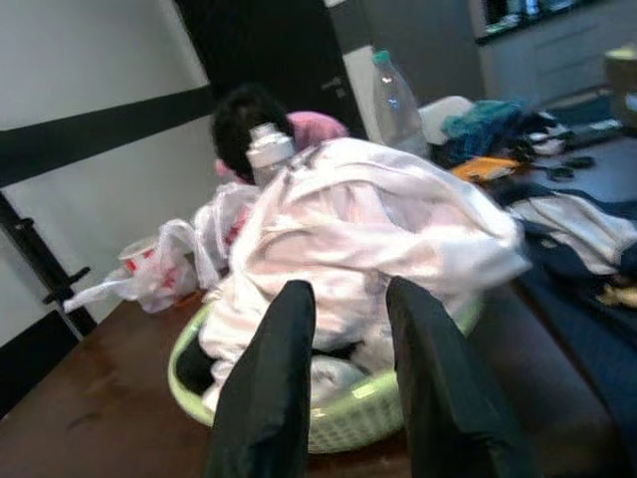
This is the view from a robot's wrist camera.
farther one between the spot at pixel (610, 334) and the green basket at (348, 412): The spot at pixel (610, 334)
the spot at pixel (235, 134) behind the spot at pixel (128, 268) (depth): 16.1 cm
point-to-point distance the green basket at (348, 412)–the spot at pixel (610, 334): 24.6 cm
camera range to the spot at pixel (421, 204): 33.0 cm
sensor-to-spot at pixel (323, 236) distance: 32.7 cm
